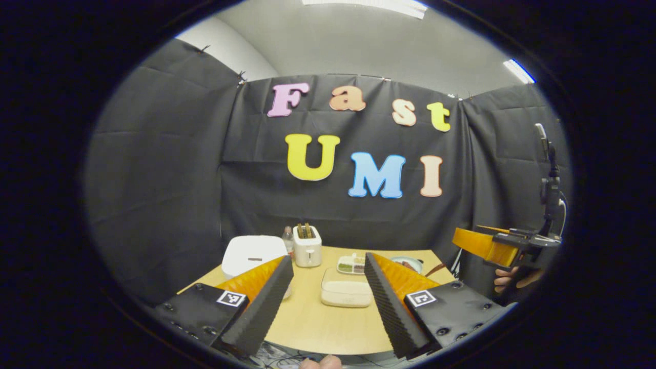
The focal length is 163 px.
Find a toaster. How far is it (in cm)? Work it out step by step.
Location: (307, 248)
Endpoints: (293, 245), (321, 244)
Apparent span = √((321 − 293)² + (245 − 244)²) = 28 px
Actual span ≈ 13.6 cm
Distance = focal length × actual span / apparent span = 163 × 13.6 / 28 = 79.2 cm
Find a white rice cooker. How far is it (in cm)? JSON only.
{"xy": [251, 252], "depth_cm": 54.1}
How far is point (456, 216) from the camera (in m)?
0.818
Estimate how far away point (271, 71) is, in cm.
222.0
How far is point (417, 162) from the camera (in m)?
0.960
